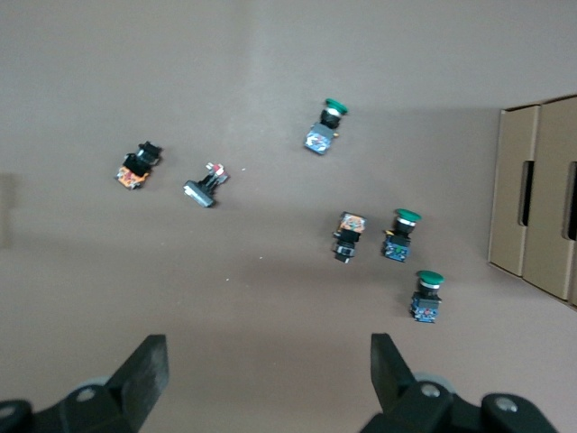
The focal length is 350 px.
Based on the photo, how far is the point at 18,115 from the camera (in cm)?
54.5

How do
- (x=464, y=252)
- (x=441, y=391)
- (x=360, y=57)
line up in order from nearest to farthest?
(x=441, y=391)
(x=360, y=57)
(x=464, y=252)

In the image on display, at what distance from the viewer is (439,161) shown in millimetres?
548

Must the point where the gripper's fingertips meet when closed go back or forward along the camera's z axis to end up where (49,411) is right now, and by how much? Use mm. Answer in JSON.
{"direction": "back", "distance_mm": 57}

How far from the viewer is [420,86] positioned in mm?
531

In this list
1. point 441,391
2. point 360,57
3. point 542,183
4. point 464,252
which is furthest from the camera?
point 464,252

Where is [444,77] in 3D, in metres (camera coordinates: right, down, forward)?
(0.233, -0.215, 0.528)

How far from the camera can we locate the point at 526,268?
0.47 metres

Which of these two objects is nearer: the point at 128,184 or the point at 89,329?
the point at 128,184

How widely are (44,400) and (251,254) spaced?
46.8 cm

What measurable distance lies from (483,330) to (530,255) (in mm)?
188

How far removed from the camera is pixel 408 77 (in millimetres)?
529

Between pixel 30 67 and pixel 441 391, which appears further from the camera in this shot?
pixel 30 67

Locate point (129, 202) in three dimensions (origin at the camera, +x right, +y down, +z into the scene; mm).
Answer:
(-262, -25, 565)

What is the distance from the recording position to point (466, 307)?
583mm

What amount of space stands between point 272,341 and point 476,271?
361 millimetres

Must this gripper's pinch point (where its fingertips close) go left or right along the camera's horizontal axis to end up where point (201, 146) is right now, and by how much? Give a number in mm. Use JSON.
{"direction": "left", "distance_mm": 130}

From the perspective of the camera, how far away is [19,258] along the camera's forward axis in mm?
582

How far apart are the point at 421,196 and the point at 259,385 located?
0.43 meters

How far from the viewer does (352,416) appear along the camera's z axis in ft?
2.03

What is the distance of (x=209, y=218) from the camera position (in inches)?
22.31

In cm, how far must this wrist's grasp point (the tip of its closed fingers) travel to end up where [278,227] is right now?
40.6

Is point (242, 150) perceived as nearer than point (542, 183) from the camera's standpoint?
No

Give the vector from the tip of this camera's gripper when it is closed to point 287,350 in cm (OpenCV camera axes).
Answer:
(0.4, 16.9, 43.7)

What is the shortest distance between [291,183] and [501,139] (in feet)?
1.09

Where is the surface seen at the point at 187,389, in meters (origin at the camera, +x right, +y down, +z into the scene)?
(-0.183, 0.304, 0.615)

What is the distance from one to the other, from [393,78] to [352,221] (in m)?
0.23
